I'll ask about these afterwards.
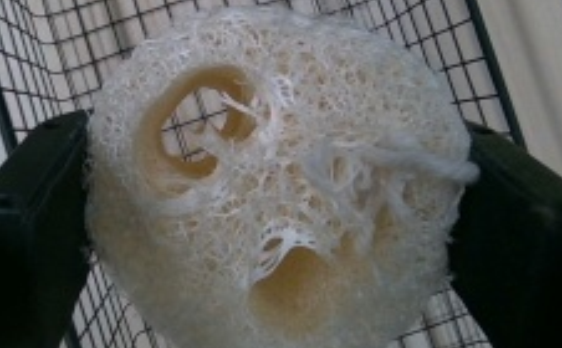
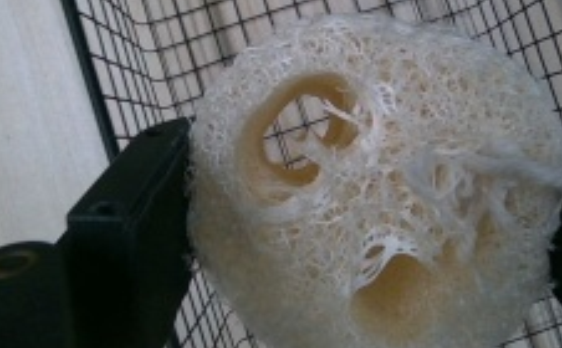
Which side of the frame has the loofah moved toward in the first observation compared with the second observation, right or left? Left
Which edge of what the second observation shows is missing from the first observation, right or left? Left
